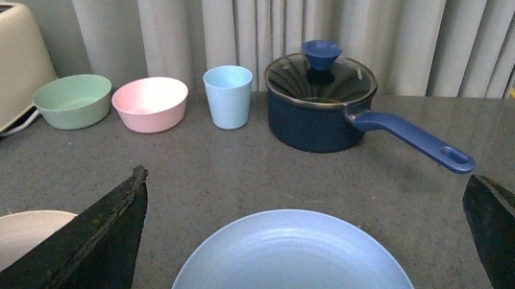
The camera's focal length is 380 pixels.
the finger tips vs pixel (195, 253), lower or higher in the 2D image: Higher
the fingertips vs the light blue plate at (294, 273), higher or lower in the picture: Higher
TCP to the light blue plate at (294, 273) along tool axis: 0.164 meters
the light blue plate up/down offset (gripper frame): Down: 0.266 meters
